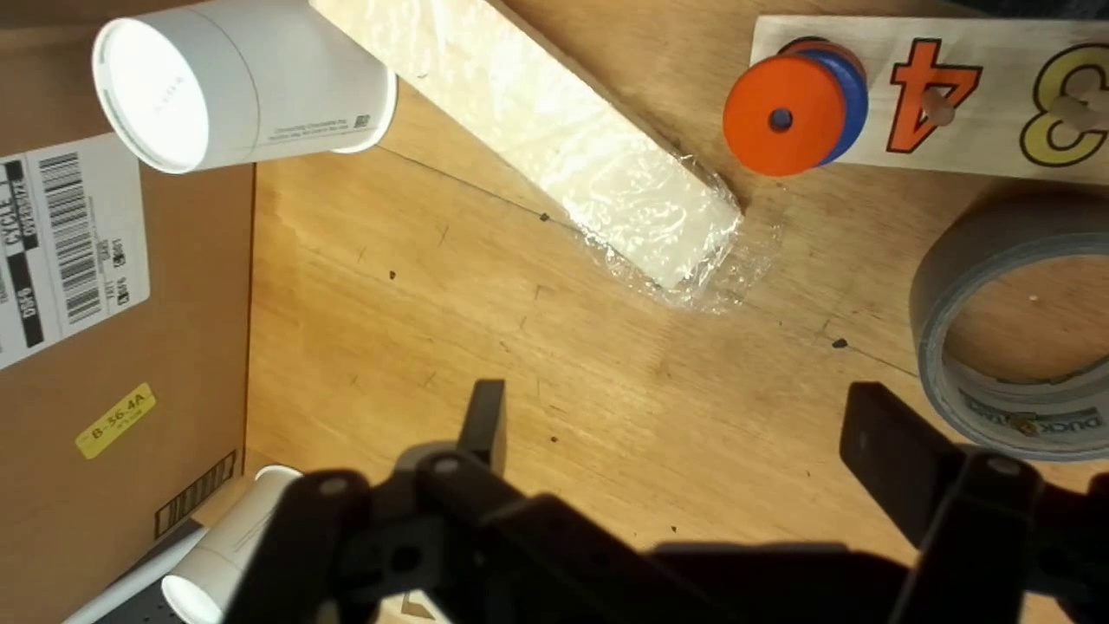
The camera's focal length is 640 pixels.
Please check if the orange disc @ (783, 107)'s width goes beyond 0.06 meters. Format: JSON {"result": false}
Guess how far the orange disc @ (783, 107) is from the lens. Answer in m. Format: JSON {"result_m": 0.203}
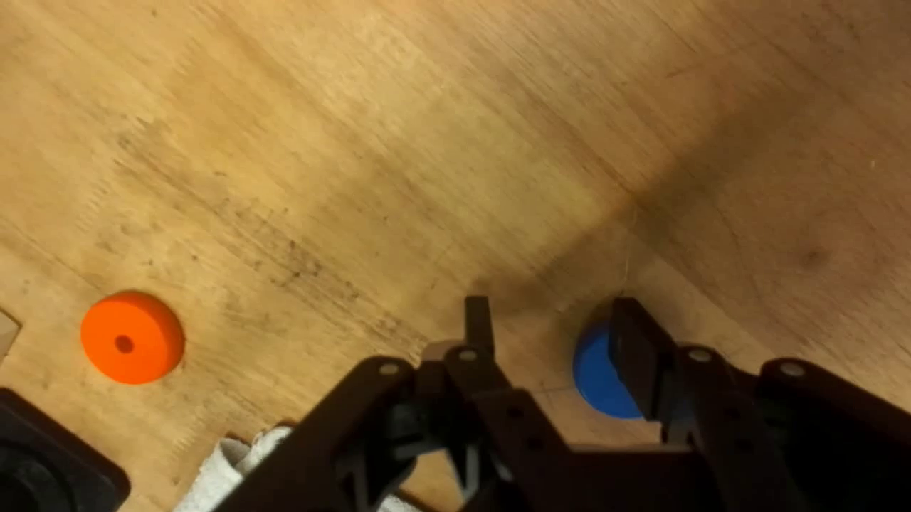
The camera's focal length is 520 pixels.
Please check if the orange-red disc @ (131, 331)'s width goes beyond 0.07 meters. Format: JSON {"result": false}
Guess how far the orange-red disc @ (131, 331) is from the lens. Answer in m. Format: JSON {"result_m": 0.200}
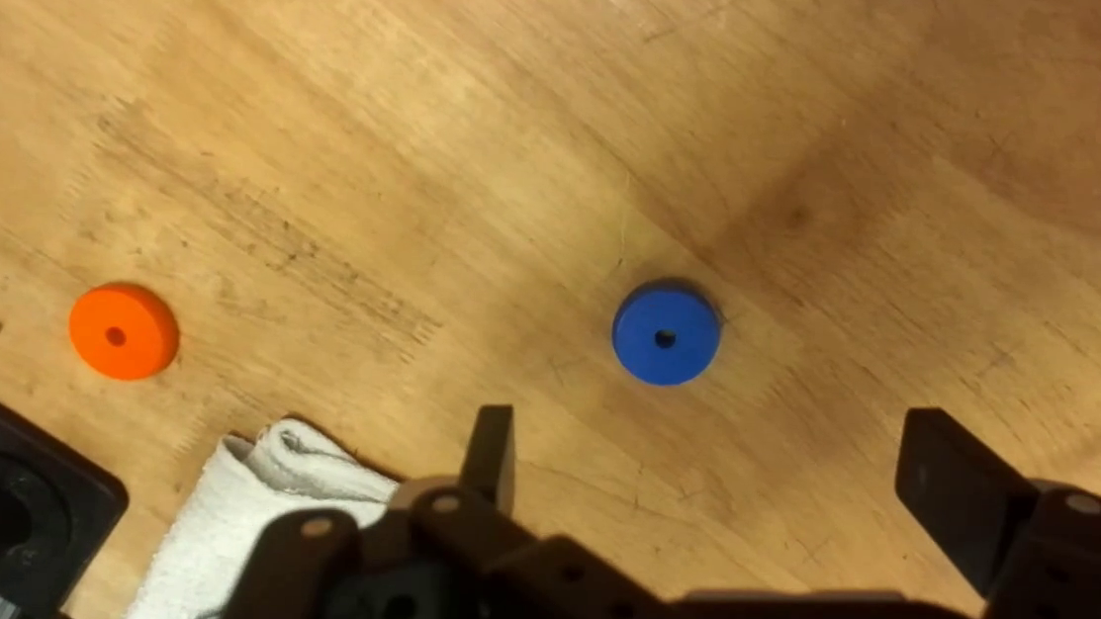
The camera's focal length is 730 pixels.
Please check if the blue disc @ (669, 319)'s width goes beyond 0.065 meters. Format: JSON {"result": false}
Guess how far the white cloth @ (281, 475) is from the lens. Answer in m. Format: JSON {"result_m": 0.283}
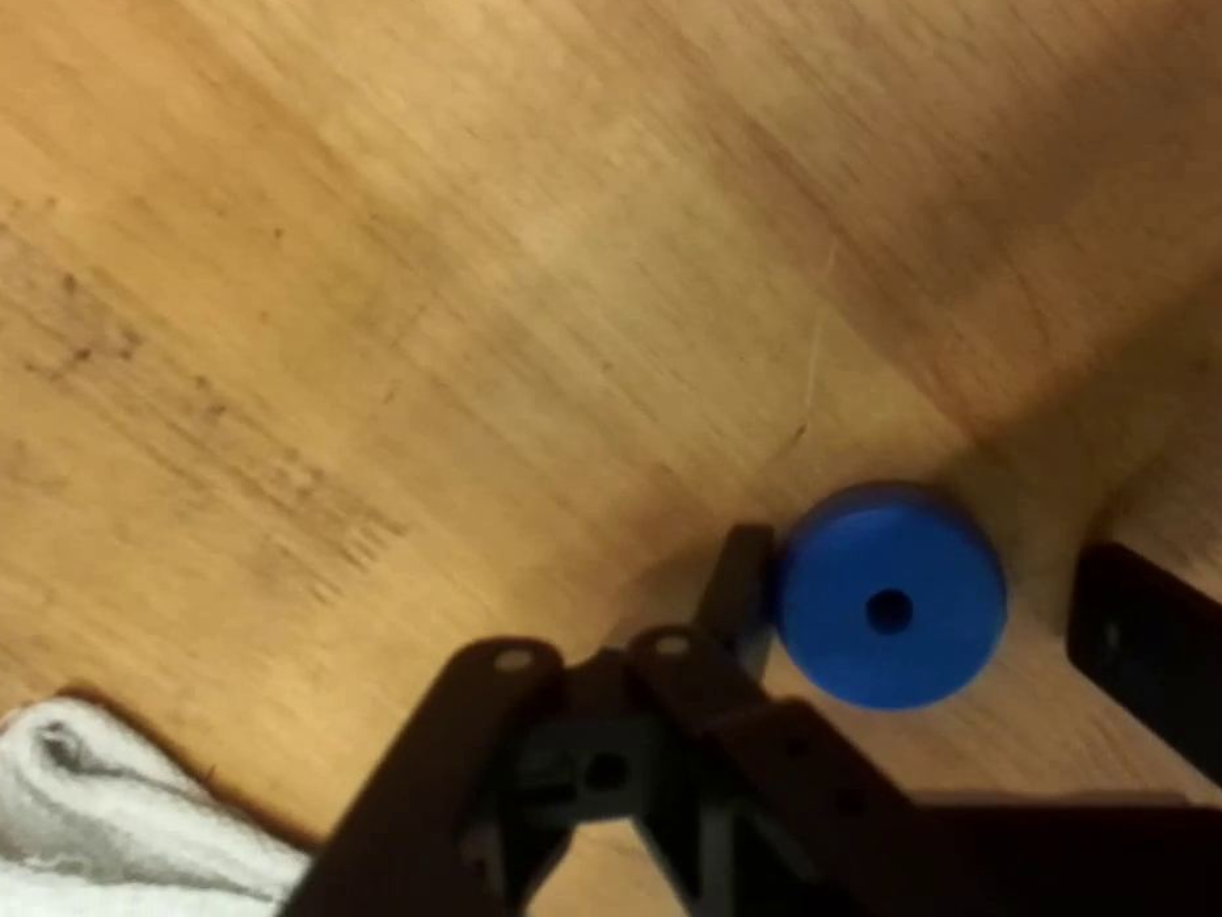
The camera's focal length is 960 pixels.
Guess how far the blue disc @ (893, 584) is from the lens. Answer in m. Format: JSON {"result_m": 0.150}
